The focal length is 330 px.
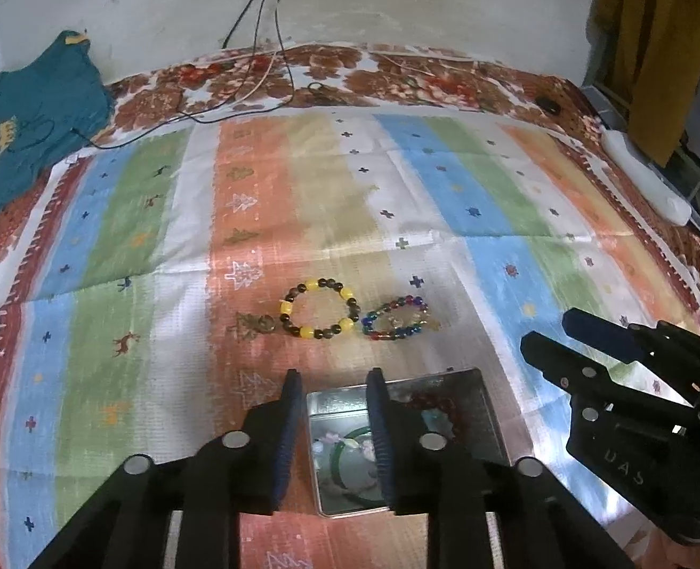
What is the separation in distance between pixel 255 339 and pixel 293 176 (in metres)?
0.274

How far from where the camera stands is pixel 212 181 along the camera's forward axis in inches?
17.80

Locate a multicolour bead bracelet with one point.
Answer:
[396, 319]

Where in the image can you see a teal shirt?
(39, 108)

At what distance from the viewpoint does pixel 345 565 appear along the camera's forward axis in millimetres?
184

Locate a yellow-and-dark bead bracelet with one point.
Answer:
(319,308)

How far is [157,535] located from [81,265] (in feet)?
1.445

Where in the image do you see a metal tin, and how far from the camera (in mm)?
[484, 410], 227 mm

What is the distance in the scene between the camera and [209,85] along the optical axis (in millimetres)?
668

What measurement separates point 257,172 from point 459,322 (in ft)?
1.188

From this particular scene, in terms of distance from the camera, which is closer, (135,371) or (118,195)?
(135,371)

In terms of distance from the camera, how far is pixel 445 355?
0.320m

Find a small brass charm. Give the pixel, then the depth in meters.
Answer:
(256,323), 0.319 meters

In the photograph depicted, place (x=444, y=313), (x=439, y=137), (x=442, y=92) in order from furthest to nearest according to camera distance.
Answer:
1. (x=442, y=92)
2. (x=439, y=137)
3. (x=444, y=313)

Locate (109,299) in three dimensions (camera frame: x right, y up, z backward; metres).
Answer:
(-0.282, -0.015, -0.310)

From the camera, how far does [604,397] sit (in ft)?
0.334

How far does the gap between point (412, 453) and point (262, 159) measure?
513 mm

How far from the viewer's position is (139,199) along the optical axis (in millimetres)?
421

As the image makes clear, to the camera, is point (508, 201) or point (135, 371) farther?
point (508, 201)

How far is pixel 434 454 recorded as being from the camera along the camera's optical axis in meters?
0.072

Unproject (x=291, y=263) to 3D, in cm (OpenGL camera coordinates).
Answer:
(-6.6, 2.4, -37.2)

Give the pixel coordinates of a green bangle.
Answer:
[354, 434]

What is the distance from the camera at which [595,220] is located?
1.714 ft
